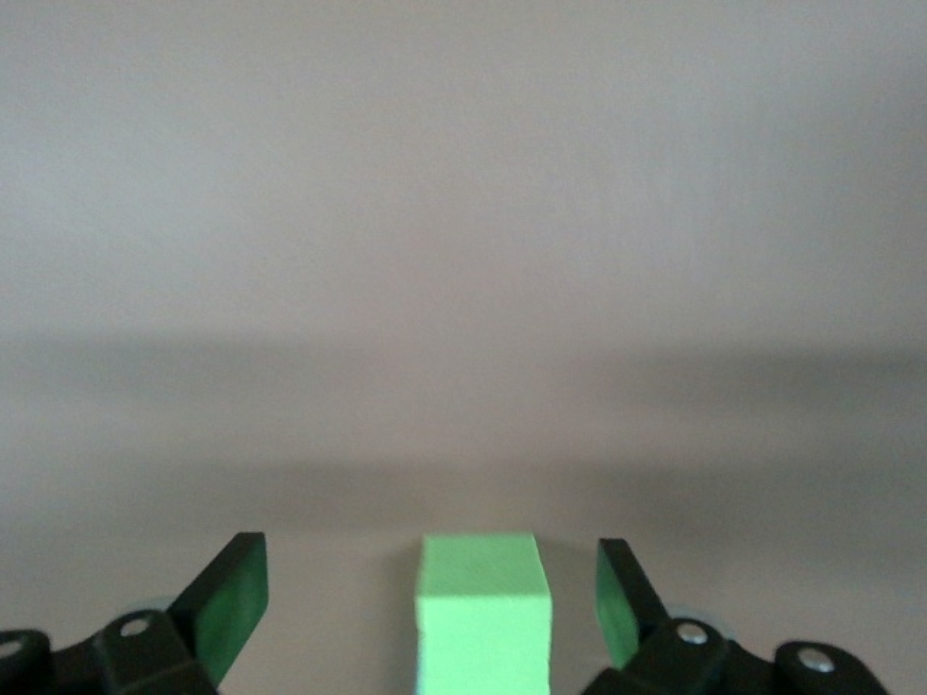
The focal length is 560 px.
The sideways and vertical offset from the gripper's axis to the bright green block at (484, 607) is 1.7 cm to the right and 5.8 cm down.
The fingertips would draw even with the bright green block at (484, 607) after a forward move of 8.0 cm.
